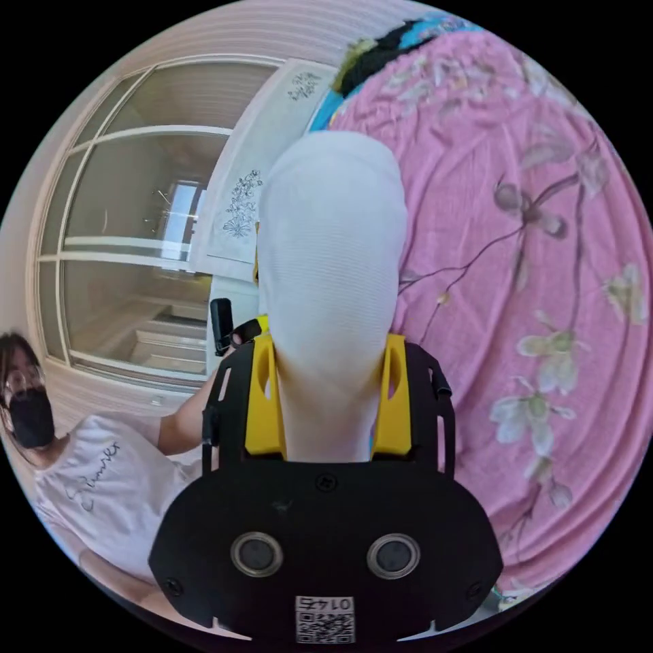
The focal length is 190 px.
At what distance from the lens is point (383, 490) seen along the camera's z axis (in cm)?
4.2

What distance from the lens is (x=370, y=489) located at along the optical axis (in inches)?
1.66
